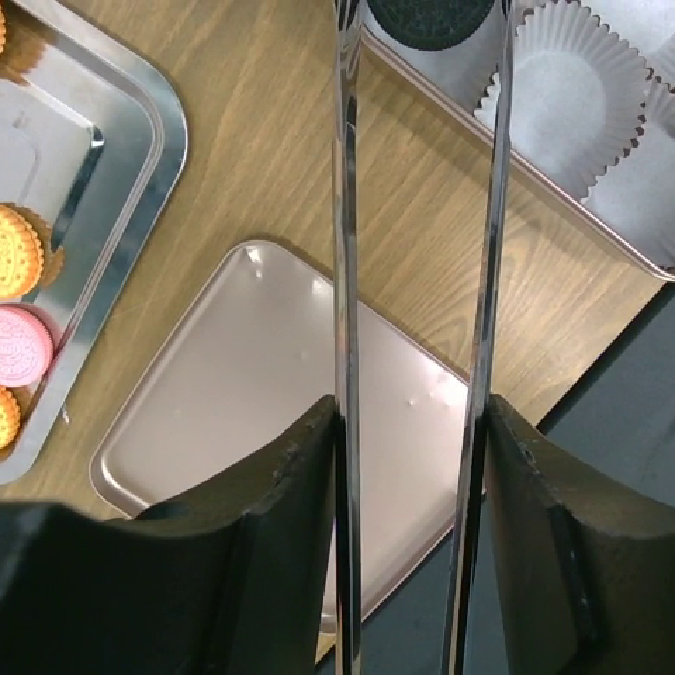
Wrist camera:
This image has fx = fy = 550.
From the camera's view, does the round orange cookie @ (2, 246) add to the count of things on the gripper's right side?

no

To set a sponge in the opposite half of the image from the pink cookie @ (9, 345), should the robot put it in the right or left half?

right

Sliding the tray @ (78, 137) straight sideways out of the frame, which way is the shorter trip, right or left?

left

